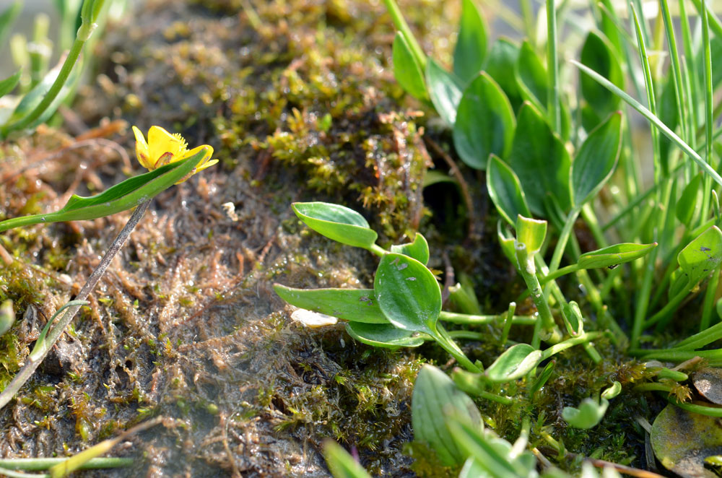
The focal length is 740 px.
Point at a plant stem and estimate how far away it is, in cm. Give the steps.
Position in the image: (484, 318)
Endpoints: (439, 317), (536, 320)
Span in the image = √((536 - 439)² + (320 - 317)²) = 97 px
Physical span ≈ 1.6 cm
Depth = focal length × physical span / span in the image = 740 × 1.6 / 97 = 12.2 cm
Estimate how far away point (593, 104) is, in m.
0.148
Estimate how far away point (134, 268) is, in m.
0.132
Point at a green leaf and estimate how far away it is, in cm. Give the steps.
Position in the image: (336, 302)
Endpoints: (274, 289), (383, 313)
Span in the image = √((383 - 274)² + (313 - 289)²) = 112 px
Physical span ≈ 1.7 cm
Depth = focal length × physical span / span in the image = 740 × 1.7 / 112 = 11.2 cm
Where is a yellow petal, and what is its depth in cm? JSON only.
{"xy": [141, 149], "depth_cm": 11.0}
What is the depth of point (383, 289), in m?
0.112
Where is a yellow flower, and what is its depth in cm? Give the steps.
Position in the image: (167, 150)
Endpoints: (136, 142), (217, 162)
Span in the image = √((217 - 136)² + (162 - 142)²) = 83 px
Physical span ≈ 1.3 cm
Depth = focal length × physical span / span in the image = 740 × 1.3 / 83 = 11.6 cm
